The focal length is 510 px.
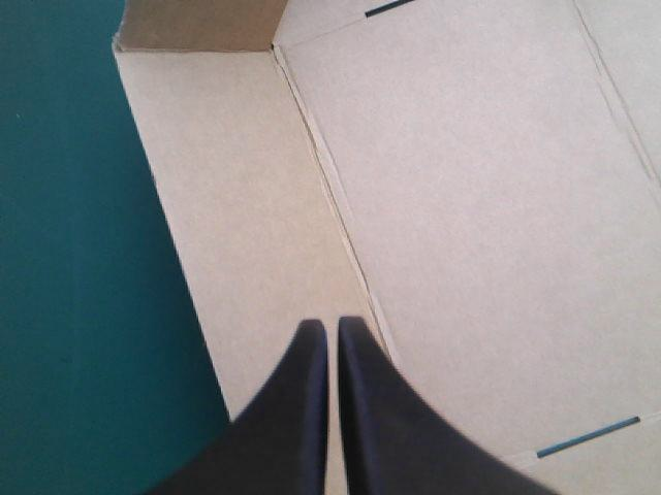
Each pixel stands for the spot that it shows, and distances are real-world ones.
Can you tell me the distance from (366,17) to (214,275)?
0.186 m

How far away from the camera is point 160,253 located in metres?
0.307

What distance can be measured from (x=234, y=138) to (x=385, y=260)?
0.361 feet

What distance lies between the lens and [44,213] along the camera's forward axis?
1.029 feet

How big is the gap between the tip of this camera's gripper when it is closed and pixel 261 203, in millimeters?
162

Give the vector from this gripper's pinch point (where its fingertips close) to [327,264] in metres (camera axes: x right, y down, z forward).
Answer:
(-0.001, -0.007, 0.168)

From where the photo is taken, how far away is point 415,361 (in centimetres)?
29.1

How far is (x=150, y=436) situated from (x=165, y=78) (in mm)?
200

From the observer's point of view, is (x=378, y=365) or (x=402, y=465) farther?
(x=378, y=365)

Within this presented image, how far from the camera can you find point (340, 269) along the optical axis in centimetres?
29.2

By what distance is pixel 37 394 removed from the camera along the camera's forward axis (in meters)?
0.300

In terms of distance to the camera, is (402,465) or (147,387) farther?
(147,387)

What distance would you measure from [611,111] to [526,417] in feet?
0.596

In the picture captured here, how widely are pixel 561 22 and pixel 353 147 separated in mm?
144

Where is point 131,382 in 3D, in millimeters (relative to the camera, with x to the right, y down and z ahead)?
(-113, 93, 299)

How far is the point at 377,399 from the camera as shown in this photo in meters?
0.081

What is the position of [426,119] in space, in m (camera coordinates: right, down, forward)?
(0.060, -0.062, 0.306)

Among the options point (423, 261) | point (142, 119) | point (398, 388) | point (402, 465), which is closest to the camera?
point (402, 465)

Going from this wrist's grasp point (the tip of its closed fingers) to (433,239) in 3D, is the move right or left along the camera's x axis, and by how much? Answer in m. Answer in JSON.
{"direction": "right", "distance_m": 0.061}

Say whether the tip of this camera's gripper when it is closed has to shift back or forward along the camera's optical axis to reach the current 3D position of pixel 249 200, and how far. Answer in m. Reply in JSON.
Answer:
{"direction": "forward", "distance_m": 0.148}

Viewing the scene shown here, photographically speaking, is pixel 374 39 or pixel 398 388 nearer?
pixel 398 388

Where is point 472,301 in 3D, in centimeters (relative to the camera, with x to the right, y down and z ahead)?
(8.3, 4.6, 29.3)

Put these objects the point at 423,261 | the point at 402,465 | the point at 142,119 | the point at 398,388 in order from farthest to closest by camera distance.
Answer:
the point at 423,261
the point at 142,119
the point at 398,388
the point at 402,465

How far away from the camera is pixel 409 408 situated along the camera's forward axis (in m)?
0.079

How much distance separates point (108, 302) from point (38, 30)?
18.0 cm

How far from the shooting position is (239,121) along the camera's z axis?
0.282 m

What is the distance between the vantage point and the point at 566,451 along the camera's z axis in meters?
0.282
